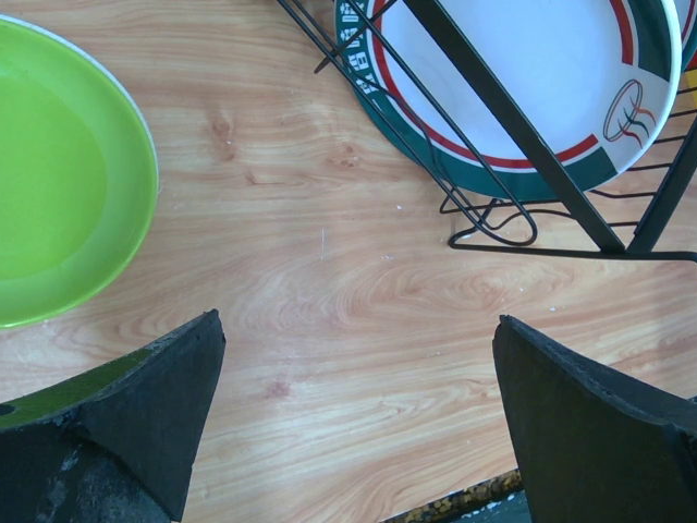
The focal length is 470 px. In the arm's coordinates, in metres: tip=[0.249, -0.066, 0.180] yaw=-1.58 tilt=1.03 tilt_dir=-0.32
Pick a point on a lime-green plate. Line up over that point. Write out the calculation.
Lime-green plate: at (1, 163)
Where the gripper would land: (235, 306)
Error right in the image ≈ -0.125 m
Error up in the image ≈ 0.072 m
Image right, in the arm's axes = (cos(yaw), sin(yaw)) = (cos(-1.58), sin(-1.58)) = (-0.009, -1.000)
Image up, in the arm's axes = (-sin(yaw), cos(yaw)) = (1.000, -0.009)
Move = error right × image right + error up × image up = -0.125 × (-0.009, -1.000) + 0.072 × (1.000, -0.009) = (0.073, 0.124) m
New position = tip + move = (0.249, -0.066) + (0.073, 0.124) = (0.322, 0.058) m
Length of the move = √(0.073² + 0.124²) = 0.144 m
Lined up before moving (within 0.02 m)? 0.144 ≥ 0.02, so no
